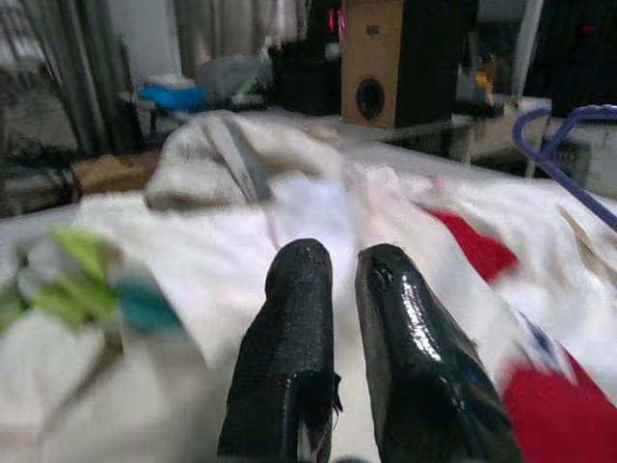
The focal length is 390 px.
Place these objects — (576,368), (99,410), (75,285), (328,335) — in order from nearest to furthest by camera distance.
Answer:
(328,335) → (99,410) → (75,285) → (576,368)

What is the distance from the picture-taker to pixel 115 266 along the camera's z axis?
0.170 m

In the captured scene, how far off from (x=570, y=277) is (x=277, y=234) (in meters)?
0.320

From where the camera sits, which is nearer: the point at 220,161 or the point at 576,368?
the point at 576,368

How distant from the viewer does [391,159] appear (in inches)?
33.79

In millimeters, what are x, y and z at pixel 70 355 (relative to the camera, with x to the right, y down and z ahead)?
(-116, 59, 189)

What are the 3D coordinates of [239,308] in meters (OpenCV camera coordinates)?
(-0.027, 0.028, 0.149)

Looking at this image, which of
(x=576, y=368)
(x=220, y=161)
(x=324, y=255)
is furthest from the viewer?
(x=220, y=161)

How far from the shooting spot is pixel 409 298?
0.231ft

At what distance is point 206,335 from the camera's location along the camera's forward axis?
0.453 feet

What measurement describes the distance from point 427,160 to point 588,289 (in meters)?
0.534

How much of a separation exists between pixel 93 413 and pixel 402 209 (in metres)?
0.264

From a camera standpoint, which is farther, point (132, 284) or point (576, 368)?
point (576, 368)

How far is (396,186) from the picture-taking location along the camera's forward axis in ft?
1.777

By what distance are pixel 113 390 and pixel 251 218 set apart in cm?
11.6

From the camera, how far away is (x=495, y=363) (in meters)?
0.215

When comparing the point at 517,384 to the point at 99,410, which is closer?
the point at 99,410

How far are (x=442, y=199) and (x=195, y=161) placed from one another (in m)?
0.331

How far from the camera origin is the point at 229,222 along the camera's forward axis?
225mm

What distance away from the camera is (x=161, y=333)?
150mm

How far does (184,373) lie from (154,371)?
0.012 metres

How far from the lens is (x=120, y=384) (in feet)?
0.482

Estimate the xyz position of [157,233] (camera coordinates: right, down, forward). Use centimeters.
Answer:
(-7.7, 0.0, 19.6)
